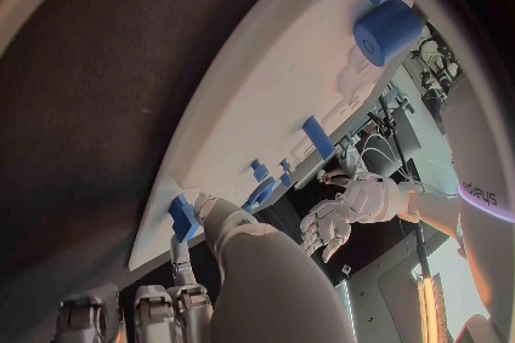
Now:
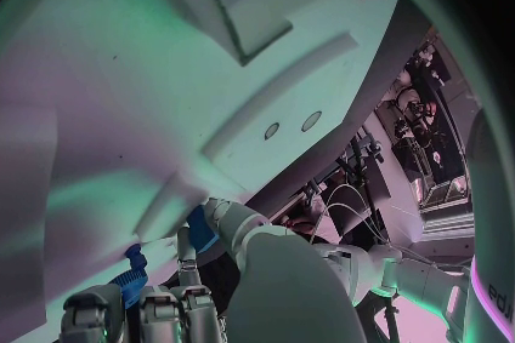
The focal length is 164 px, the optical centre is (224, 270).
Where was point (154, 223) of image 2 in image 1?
[298, 149]
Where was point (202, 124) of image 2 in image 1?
[323, 114]
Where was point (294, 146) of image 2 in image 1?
[344, 116]
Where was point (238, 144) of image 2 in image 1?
[330, 120]
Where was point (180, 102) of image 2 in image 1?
[324, 109]
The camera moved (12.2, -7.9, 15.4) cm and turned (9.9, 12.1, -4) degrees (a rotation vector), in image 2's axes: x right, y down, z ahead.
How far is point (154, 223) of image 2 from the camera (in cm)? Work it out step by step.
In image 1: (298, 149)
Lens distortion: too large to triangulate
Estimated depth ~ 10.3 cm
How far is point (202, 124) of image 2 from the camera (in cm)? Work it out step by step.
In image 1: (323, 114)
Lens distortion: too large to triangulate
Estimated depth ~ 6.8 cm
